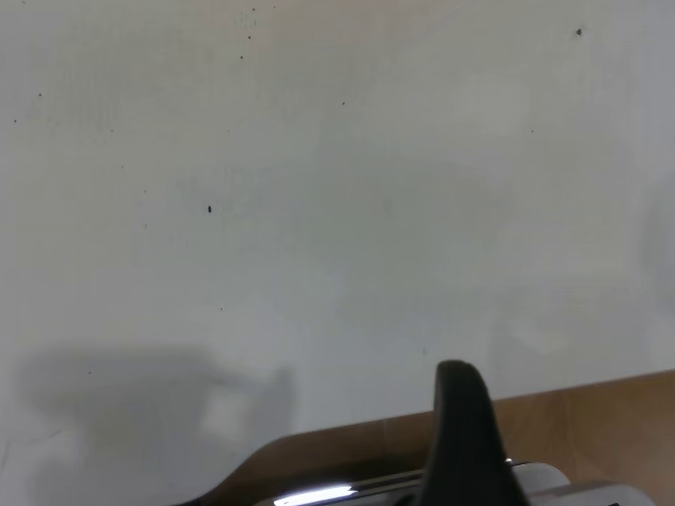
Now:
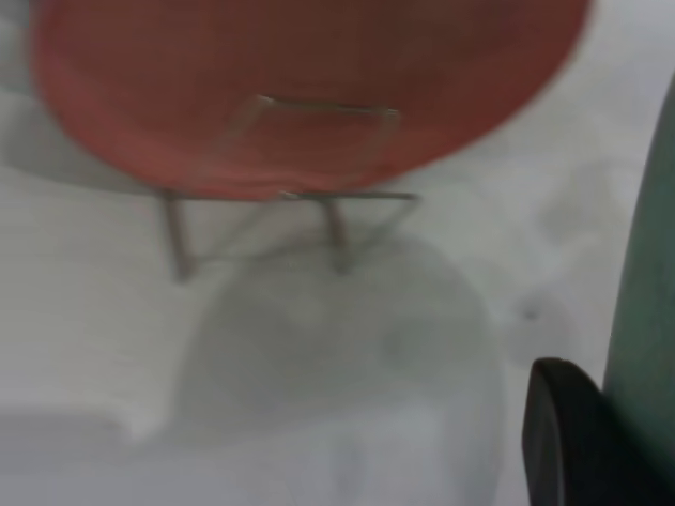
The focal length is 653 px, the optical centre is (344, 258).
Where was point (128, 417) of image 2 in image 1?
[252, 57]
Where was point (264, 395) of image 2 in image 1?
[349, 59]
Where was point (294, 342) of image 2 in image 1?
[374, 26]
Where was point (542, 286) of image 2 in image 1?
[592, 13]
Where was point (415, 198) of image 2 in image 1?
out of view
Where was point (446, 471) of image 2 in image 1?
[488, 138]
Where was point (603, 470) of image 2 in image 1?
on the gripper
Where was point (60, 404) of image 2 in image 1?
[206, 39]
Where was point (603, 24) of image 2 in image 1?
out of view
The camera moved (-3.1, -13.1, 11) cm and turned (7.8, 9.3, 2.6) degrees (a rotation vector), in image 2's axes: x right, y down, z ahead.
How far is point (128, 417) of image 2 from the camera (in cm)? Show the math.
Same point in image 1: (252, 57)
Lens distortion: small
Without the rotation = (252, 57) rotated by (-7.8, -9.3, -2.6) degrees = (138, 152)
Disparity in y = 152 − 417 = -265 px
Pixels from centre = 152 − 258 = -106 px
Depth = (focal length × move down − pixels from centre × move ahead) ÷ disparity = (653 × (-13.1) − (-106) × 11) ÷ (-265) = (-8554.3 − (-1166)) ÷ (-265) = -7388.3 ÷ (-265) = 27.9 cm
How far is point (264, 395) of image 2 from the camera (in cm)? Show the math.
Same point in image 1: (349, 59)
Lens distortion: small
Without the rotation = (349, 59) rotated by (-7.8, -9.3, -2.6) degrees = (237, 153)
Disparity in y = 153 − 395 = -242 px
Pixels from centre = 153 − 258 = -105 px
Depth = (focal length × move down − pixels from centre × move ahead) ÷ disparity = (653 × (-13.1) − (-105) × 11) ÷ (-242) = (-8554.3 − (-1155)) ÷ (-242) = -7399.3 ÷ (-242) = 30.6 cm
